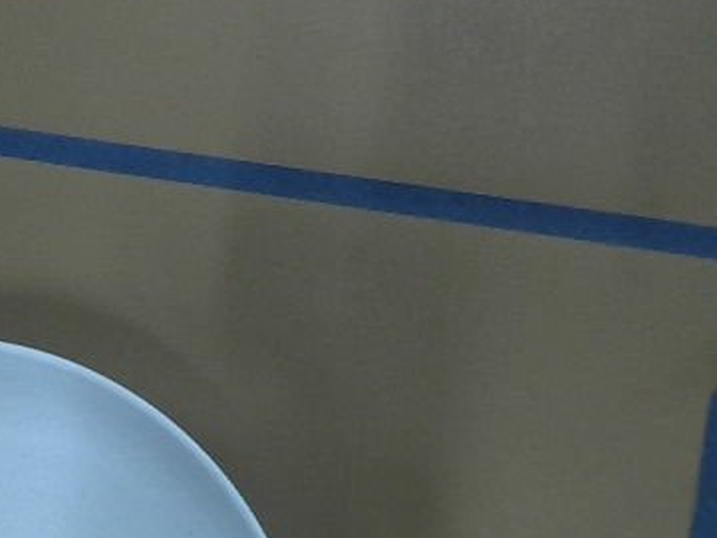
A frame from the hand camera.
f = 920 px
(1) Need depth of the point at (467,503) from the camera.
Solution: 11.4 inches, roughly.
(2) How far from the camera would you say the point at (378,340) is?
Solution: Estimated at 11.6 inches.
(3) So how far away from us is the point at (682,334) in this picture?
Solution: About 11.3 inches.
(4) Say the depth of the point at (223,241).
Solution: It's about 11.8 inches away.
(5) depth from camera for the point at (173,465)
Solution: It's 11.1 inches away.
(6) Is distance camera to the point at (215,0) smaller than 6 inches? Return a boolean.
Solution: false
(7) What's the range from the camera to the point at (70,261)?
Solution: The point at (70,261) sits about 12.0 inches away.
